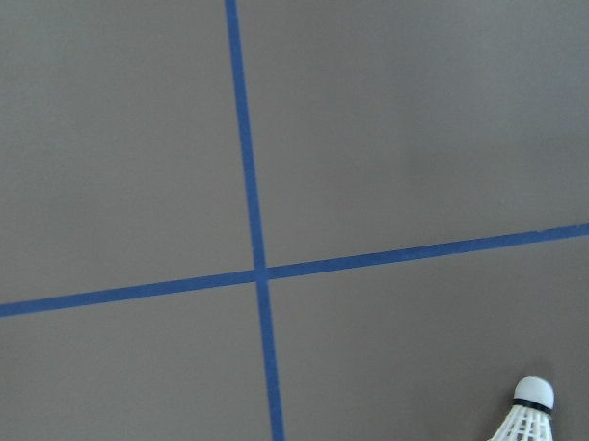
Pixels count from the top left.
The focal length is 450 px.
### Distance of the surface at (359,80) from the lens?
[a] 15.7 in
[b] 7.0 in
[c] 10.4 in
a

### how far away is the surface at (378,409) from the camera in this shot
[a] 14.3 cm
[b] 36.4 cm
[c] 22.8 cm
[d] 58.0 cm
b

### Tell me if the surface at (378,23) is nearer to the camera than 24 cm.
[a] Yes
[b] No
b

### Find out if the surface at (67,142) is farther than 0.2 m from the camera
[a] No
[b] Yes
b

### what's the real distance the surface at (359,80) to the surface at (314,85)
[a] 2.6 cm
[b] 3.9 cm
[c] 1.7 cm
b

